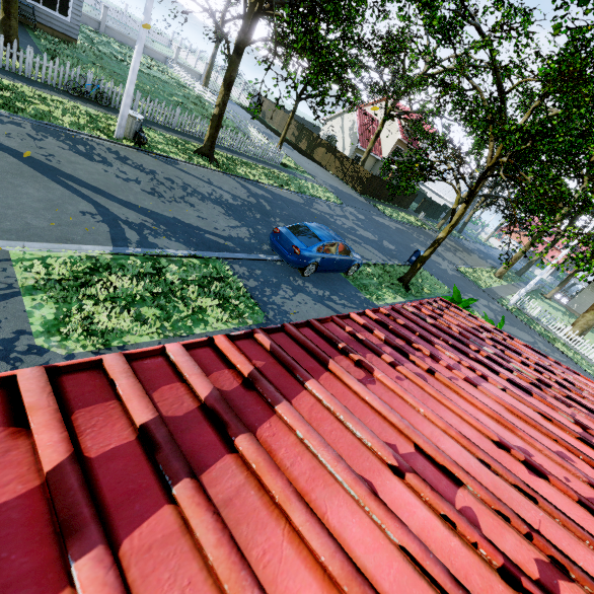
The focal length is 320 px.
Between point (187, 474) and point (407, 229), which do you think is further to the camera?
point (407, 229)

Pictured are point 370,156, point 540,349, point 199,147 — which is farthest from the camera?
point 370,156

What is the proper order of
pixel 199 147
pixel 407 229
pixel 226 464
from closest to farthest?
pixel 226 464 → pixel 199 147 → pixel 407 229

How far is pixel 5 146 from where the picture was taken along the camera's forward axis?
28.1 ft

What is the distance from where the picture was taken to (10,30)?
12782 millimetres

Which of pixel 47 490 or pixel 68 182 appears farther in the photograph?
pixel 68 182

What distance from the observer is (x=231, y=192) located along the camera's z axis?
1436cm

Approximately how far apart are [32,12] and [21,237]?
68.0 ft

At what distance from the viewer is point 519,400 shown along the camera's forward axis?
2143mm

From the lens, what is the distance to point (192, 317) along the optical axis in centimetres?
693

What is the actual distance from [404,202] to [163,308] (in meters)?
37.8

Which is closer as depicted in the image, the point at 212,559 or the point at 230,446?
the point at 212,559

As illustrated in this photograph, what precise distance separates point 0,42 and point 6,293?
41.7 ft

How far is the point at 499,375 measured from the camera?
2.42 m

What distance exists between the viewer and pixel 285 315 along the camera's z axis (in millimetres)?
8673

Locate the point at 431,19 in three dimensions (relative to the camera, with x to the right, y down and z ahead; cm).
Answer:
(494, -1022, 1155)

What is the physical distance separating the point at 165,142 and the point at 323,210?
940 cm

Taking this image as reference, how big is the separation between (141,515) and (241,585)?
0.29m

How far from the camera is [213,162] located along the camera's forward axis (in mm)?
16075

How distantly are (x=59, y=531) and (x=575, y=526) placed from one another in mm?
1738

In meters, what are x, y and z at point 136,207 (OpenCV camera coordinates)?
(-4.67, -2.63, 9.44)

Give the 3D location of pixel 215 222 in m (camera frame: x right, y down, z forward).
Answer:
(-2.82, -2.61, 11.21)

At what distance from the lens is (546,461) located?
1.63 metres
